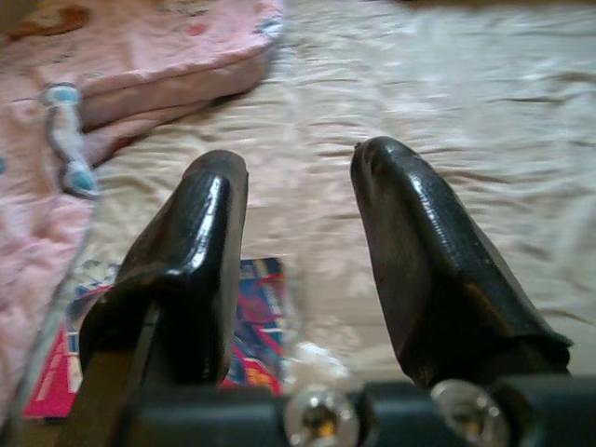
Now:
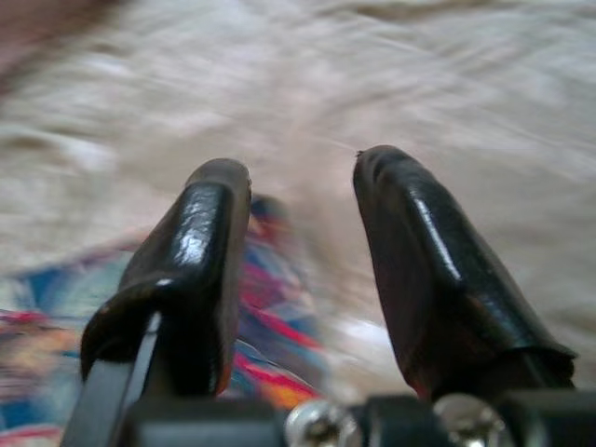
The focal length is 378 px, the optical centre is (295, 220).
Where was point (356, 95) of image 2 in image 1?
hidden
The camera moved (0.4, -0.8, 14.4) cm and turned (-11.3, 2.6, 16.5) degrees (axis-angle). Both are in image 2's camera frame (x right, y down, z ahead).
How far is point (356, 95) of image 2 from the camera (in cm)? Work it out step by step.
Same point in image 1: hidden, so can't triangulate
Depth ~ 28.4 cm
